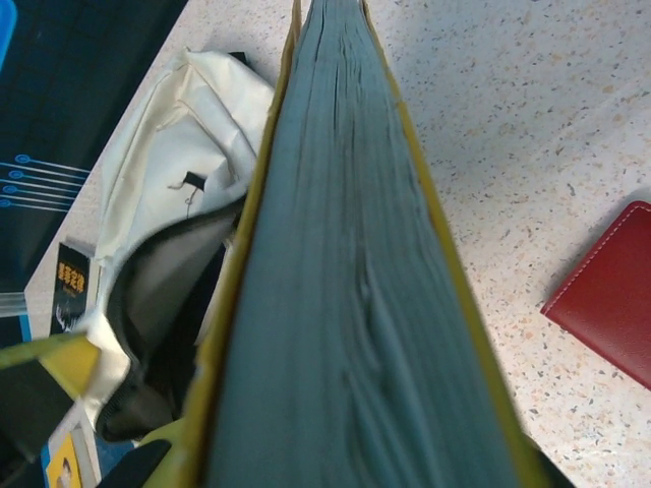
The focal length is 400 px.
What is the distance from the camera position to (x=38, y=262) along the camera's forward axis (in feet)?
2.622

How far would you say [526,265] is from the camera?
0.241 meters

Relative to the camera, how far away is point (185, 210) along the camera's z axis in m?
0.367

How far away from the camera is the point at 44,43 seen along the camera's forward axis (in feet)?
1.577

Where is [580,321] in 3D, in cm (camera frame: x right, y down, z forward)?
(13.4, 3.9, 20.9)

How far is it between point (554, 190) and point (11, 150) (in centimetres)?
70.0

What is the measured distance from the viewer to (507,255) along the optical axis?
0.248m

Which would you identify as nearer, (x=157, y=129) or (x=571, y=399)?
(x=571, y=399)

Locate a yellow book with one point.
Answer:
[345, 254]

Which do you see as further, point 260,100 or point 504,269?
point 260,100

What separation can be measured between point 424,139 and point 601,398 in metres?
0.192

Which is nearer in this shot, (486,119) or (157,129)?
(486,119)

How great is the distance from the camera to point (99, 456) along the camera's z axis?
1.914 feet

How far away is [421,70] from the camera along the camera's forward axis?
11.36 inches

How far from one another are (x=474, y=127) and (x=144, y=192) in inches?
11.55

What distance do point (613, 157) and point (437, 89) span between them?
11.9 centimetres

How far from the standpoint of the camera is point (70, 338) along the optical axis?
9.64 inches

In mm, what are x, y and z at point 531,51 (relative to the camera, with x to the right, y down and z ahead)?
(126, -121, 243)
